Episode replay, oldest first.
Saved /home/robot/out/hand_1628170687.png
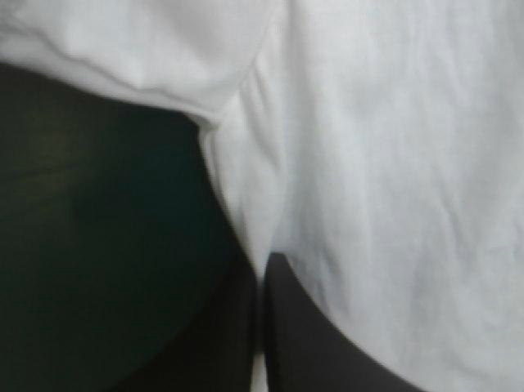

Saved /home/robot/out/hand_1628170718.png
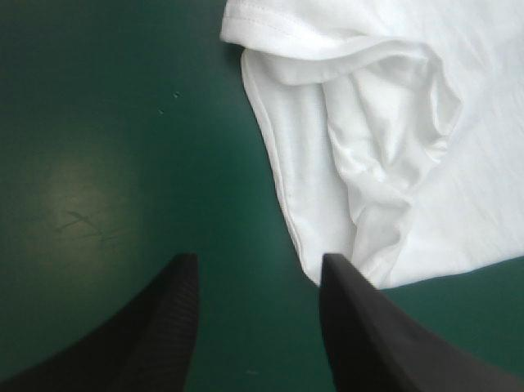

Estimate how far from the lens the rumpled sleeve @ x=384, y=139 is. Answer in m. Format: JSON {"estimate_m": 0.244}
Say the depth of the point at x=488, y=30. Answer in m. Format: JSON {"estimate_m": 0.244}
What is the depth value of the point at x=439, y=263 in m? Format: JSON {"estimate_m": 0.261}
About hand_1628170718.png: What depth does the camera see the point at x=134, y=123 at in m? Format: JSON {"estimate_m": 0.249}
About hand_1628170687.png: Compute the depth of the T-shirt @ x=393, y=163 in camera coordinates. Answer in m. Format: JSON {"estimate_m": 0.109}
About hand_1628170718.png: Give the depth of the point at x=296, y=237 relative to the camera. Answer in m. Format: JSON {"estimate_m": 0.256}
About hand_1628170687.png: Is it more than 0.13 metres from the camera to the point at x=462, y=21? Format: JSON {"estimate": false}
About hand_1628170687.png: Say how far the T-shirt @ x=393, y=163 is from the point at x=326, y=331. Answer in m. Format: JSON {"estimate_m": 0.051}
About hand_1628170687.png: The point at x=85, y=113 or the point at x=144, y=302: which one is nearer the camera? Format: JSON {"estimate": "point at x=85, y=113"}
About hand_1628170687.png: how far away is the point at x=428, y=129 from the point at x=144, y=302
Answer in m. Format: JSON {"estimate_m": 0.093}
